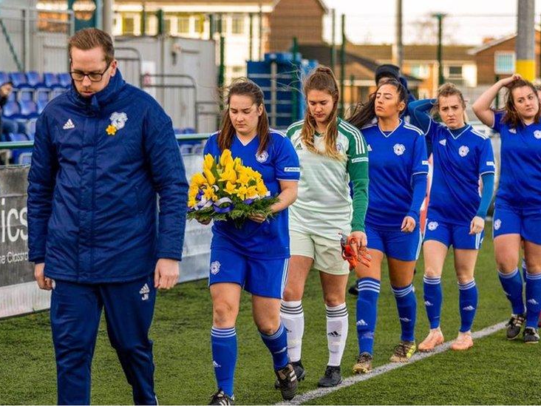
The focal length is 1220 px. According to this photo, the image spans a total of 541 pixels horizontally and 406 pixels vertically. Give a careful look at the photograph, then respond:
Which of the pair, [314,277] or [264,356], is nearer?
[264,356]

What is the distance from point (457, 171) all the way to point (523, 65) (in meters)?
8.64

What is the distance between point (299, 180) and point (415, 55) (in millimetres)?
24928

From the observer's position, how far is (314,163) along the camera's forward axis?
24.3 feet

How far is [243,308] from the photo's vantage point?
11.1 m

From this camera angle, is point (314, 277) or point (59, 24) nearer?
point (314, 277)

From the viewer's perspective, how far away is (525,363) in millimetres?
8462

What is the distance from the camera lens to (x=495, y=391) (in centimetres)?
746

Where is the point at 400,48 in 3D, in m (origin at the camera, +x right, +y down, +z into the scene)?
(2.52, -3.00, 23.71)

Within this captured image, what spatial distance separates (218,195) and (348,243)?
1114 millimetres

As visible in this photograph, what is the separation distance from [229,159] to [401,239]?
1.99 m

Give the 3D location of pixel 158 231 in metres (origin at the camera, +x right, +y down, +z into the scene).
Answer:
(-0.49, 0.13, 5.32)

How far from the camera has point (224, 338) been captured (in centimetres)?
650

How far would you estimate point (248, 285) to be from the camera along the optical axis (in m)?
6.72

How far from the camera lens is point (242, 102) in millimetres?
6557

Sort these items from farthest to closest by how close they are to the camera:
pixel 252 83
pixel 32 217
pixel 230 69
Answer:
pixel 230 69
pixel 252 83
pixel 32 217

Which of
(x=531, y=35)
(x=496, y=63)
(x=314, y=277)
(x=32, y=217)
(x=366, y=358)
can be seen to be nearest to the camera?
(x=32, y=217)

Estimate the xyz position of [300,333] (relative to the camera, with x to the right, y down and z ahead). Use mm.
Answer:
(185, 806, 7535)

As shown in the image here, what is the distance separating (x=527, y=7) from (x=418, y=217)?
9.47 metres

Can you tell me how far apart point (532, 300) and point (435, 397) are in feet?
8.17

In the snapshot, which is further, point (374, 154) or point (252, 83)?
point (374, 154)

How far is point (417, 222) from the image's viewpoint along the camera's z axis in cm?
794

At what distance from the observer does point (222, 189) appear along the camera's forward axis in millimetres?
6429
